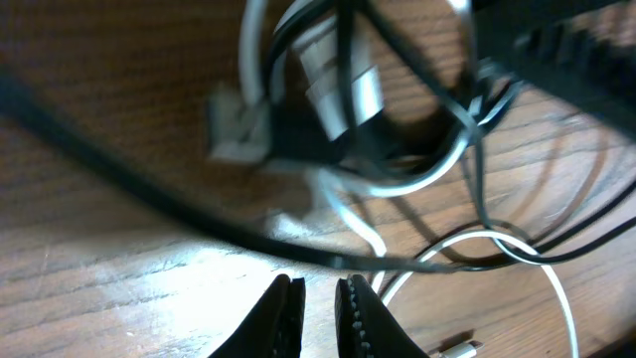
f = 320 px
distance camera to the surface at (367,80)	10.2 cm
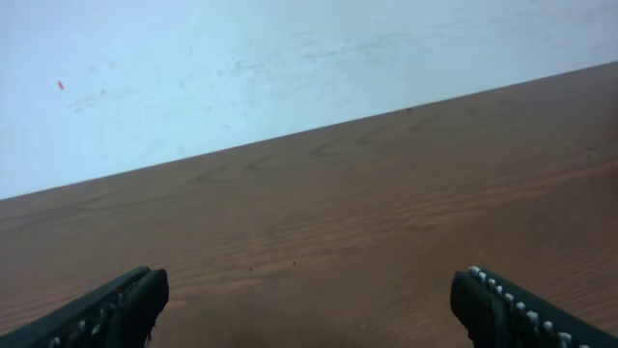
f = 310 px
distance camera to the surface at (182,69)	53.3 cm
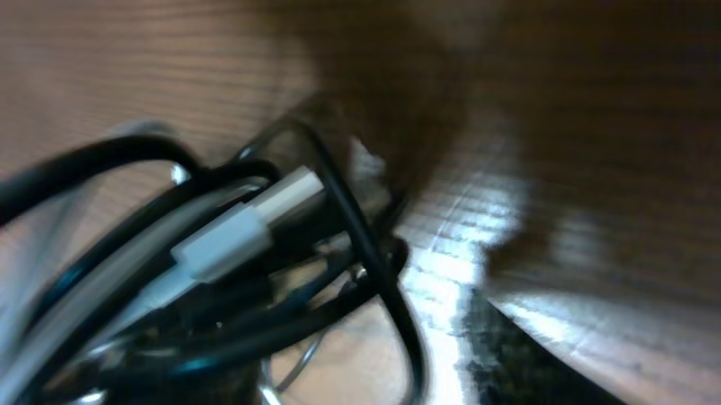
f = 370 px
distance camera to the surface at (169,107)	13.5 cm
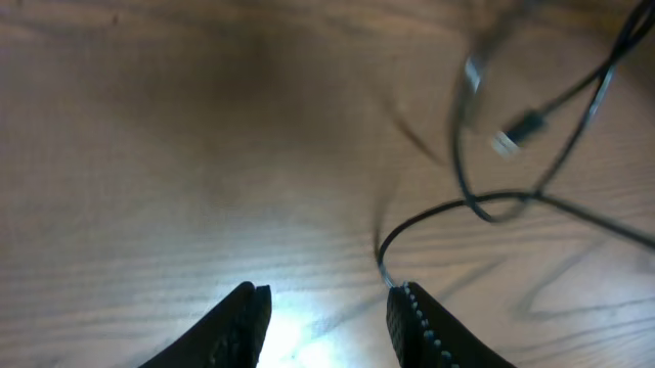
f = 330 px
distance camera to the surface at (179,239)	20.5 cm
